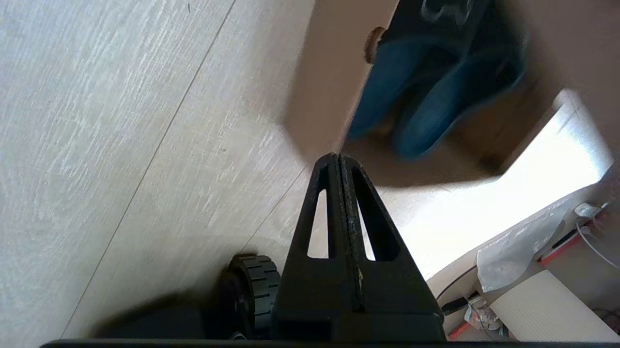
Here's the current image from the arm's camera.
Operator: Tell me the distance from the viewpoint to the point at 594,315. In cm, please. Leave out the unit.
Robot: 102.9
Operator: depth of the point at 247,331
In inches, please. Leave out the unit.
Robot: 17.7
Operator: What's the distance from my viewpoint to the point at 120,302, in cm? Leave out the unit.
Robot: 50.4
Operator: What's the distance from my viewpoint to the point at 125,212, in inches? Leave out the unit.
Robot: 15.5
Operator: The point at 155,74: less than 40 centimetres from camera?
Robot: yes
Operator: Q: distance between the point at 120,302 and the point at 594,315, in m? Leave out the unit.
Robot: 1.372
